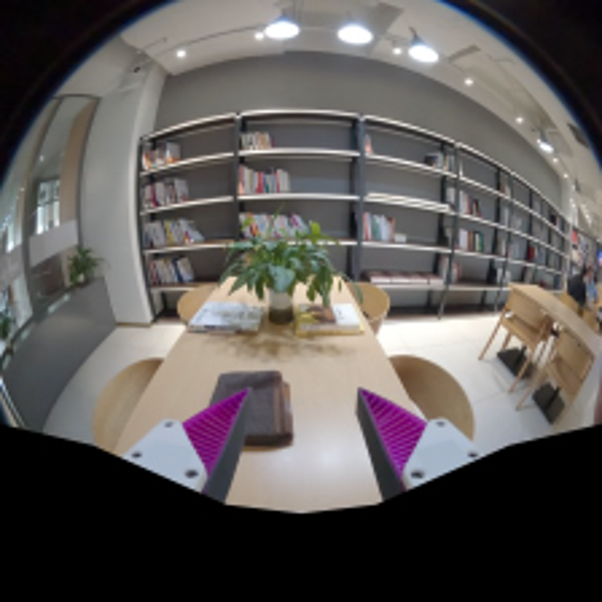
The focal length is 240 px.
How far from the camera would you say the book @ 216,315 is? 818 mm
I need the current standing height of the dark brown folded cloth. 55 mm
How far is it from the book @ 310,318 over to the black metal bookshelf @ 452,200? 2179 mm
